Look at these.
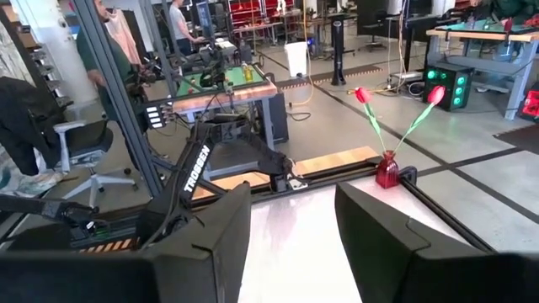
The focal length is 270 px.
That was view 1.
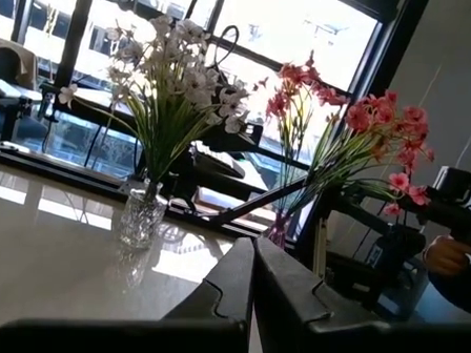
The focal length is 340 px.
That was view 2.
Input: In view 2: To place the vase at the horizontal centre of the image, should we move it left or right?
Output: right
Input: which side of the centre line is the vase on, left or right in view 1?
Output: right
